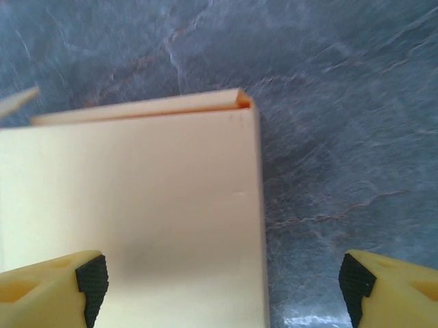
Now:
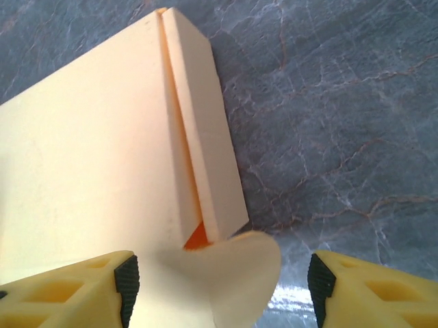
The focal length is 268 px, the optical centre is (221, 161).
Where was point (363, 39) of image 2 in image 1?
[299, 183]
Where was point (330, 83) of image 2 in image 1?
[273, 221]
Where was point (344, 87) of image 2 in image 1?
[286, 225]
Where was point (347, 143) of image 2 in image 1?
[292, 277]
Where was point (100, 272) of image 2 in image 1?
on the gripper
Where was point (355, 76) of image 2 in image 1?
[294, 216]
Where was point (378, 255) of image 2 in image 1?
out of view
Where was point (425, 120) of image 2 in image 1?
hidden
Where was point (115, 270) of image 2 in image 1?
on the gripper
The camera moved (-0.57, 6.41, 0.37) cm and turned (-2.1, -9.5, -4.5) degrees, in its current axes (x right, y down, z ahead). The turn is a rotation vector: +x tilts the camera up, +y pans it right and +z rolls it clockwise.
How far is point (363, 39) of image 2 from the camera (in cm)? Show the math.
Same point in image 1: (299, 183)
Lens distortion: small
With the camera's turn undone = (299, 183) rotated by (2.1, 9.5, 4.5) degrees = (348, 182)
Shift in y = 182 - 39 = 143 px
Pixels from centre = 182 - 161 = 21 px
Depth = (focal length * move down - pixels from centre * move ahead) / shift = (268 * 6.41 - 21 * 0.37) / 143 = (1717.88 - 7.77) / 143 = 1710.11 / 143 = 12.0 cm
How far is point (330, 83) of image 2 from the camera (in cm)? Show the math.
Same point in image 1: (273, 221)
Lens distortion: small
With the camera's turn undone = (273, 221) rotated by (2.1, 9.5, 4.5) degrees = (316, 219)
Shift in y = 219 - 83 = 136 px
Pixels from centre = 219 - 161 = 58 px
Depth = (focal length * move down - pixels from centre * move ahead) / shift = (268 * 6.41 - 58 * 0.37) / 136 = (1717.88 - 21.46) / 136 = 1696.42 / 136 = 12.5 cm
